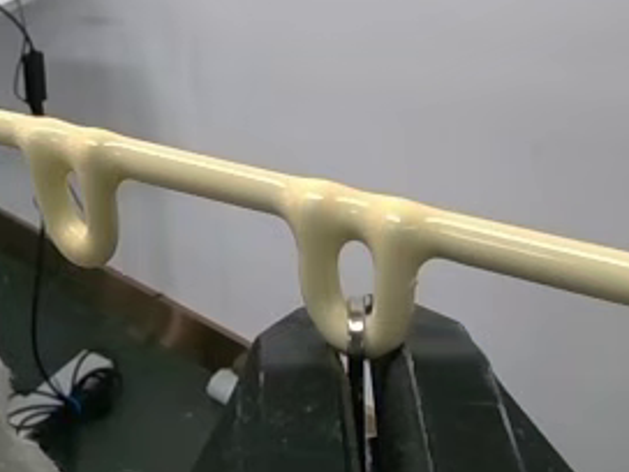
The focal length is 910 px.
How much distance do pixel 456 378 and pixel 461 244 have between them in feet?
0.040

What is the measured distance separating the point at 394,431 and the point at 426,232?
18mm

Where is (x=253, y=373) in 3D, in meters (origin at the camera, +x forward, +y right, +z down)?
(0.080, -0.005, 0.012)

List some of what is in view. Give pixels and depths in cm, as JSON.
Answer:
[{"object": "clip", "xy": [354, 329], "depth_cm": 8.3}]

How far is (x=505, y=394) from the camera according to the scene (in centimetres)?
8.1

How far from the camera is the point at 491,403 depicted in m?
0.079

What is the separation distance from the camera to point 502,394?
0.081m

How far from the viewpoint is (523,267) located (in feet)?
0.258

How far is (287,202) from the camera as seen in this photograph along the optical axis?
0.091 meters

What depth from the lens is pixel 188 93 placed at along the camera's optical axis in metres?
1.085

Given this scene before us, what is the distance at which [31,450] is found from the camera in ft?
0.566

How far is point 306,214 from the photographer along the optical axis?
0.088 metres

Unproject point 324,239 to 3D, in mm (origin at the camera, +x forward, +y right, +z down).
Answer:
(86, 1, 0)
